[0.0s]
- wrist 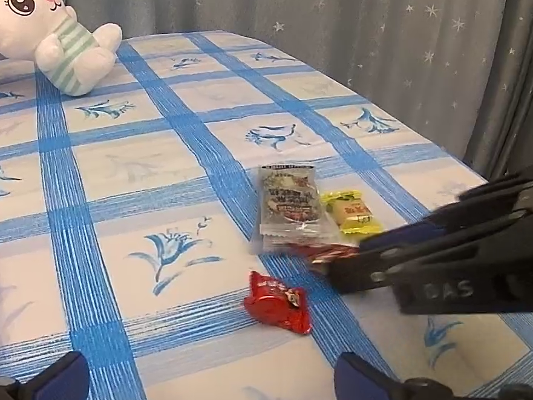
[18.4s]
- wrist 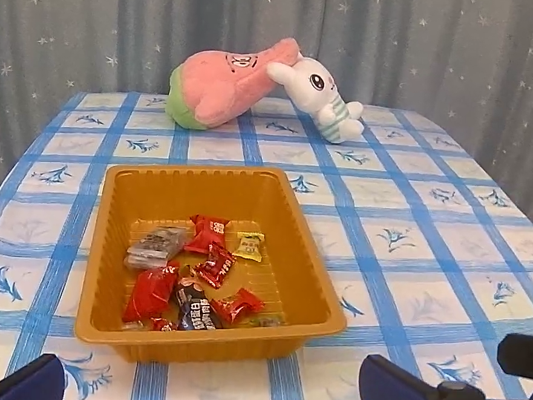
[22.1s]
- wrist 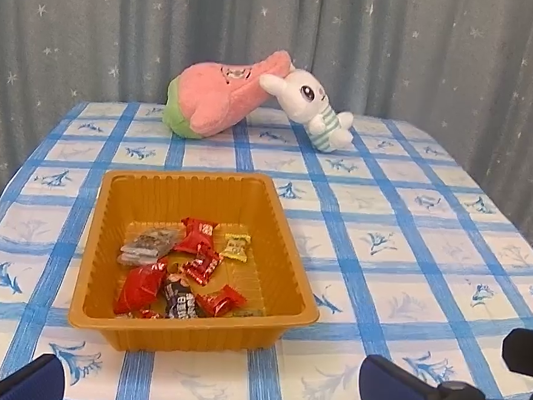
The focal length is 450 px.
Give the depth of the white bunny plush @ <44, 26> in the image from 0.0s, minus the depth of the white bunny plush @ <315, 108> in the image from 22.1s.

-36.5 centimeters

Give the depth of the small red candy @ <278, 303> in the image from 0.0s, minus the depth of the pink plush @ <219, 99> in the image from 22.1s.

-52.4 centimeters

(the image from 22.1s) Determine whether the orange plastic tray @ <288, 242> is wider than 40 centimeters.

no

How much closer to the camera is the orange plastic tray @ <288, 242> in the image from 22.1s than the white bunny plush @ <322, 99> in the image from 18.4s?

23.9 centimeters

